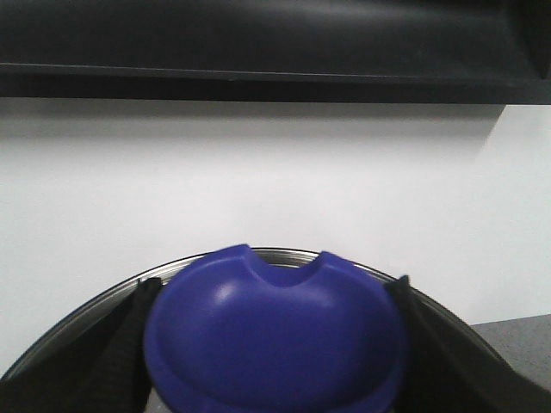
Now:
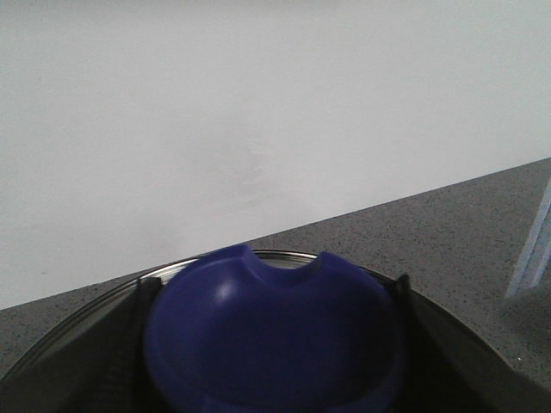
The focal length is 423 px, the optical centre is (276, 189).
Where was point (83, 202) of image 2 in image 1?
hidden
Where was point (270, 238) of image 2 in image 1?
hidden
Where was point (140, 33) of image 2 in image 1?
[328, 178]
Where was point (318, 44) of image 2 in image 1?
[454, 189]
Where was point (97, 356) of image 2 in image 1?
on the gripper
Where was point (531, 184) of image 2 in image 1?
out of view
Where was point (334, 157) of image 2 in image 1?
[457, 278]
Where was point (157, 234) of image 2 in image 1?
hidden
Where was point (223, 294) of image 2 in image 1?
moved
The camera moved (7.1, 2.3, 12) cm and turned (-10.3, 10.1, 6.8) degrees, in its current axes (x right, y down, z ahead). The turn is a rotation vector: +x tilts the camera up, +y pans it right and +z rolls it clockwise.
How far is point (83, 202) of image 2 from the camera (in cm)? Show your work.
Same point in image 1: hidden, so can't triangulate
Depth ≈ 35.4 cm
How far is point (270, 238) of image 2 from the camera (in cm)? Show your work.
Same point in image 1: hidden, so can't triangulate
Depth ≈ 44.5 cm
